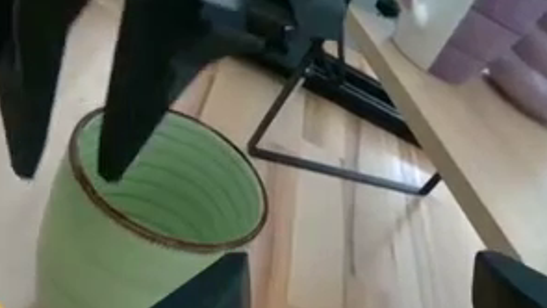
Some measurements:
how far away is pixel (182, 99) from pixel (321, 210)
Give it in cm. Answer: 15 cm
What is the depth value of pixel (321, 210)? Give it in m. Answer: 0.48 m
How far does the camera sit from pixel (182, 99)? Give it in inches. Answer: 20 in
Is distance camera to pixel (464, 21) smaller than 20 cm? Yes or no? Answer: no
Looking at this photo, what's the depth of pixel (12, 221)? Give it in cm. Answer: 33 cm
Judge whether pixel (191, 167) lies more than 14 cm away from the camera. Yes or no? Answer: yes
